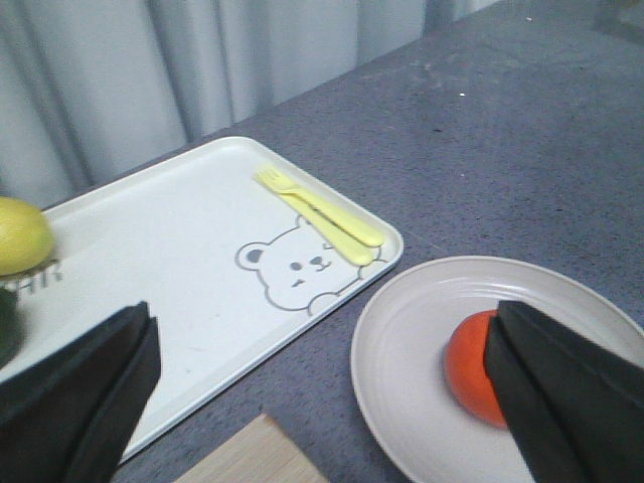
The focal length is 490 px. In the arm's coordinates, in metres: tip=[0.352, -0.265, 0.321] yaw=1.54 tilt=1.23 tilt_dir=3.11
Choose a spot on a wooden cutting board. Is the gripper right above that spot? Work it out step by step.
Wooden cutting board: at (260, 455)
Going straight down, the gripper lands: below the image
Error right in the image ≈ -0.027 m
Error up in the image ≈ 0.064 m
Image right, in the arm's axes = (cos(yaw), sin(yaw)) = (cos(1.54), sin(1.54)) = (0.031, 1.000)
Image up, in the arm's axes = (-sin(yaw), cos(yaw)) = (-1.000, 0.031)
Move = error right × image right + error up × image up = -0.027 × (0.031, 1.000) + 0.064 × (-1.000, 0.031) = (-0.065, -0.025) m
New position = tip + move = (0.352, -0.265) + (-0.065, -0.025) = (0.287, -0.290) m
Distance to move = √((-0.065)² + (-0.025)²) = 0.070 m
Lined up (within 0.02 m)? 0.070 ≥ 0.02, so no
